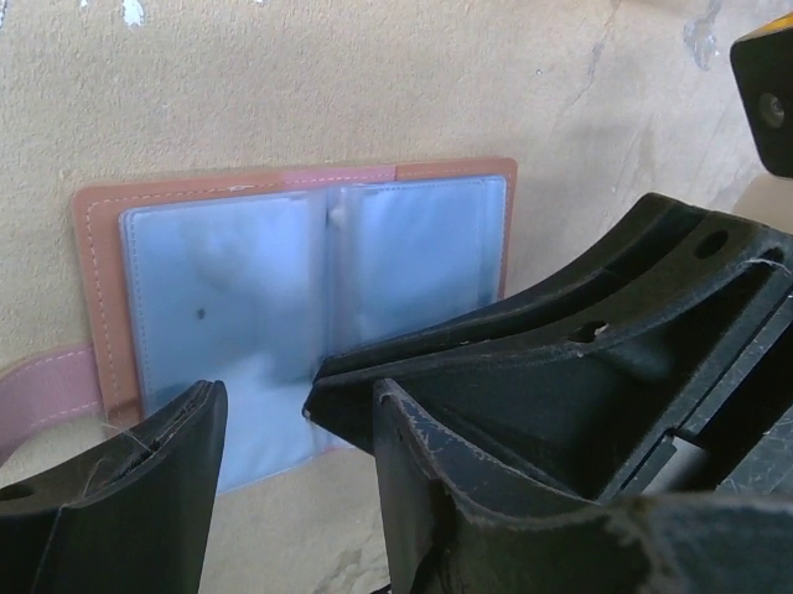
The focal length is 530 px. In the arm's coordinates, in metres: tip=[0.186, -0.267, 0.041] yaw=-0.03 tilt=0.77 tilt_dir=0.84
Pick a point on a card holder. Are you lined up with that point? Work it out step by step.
Card holder: at (288, 279)
Going straight down, the gripper lands at: (259, 363)
Gap right in the image ≈ 0.010 m
Gap up in the image ≈ 0.026 m
Image right, in the arm's axes = (cos(yaw), sin(yaw)) = (cos(-0.03), sin(-0.03)) = (1.000, -0.030)
Image up, in the arm's axes = (-sin(yaw), cos(yaw)) = (0.030, 1.000)
Move = gap right × image right + gap up × image up = 0.010 × (1.000, -0.030) + 0.026 × (0.030, 1.000) = (0.011, 0.026) m
New position = tip + move = (0.186, -0.267) + (0.011, 0.026) = (0.197, -0.241) m
Length of the move = √(0.011² + 0.026²) = 0.028 m
Lined up (within 0.02 m)? 0.028 ≥ 0.02, so no
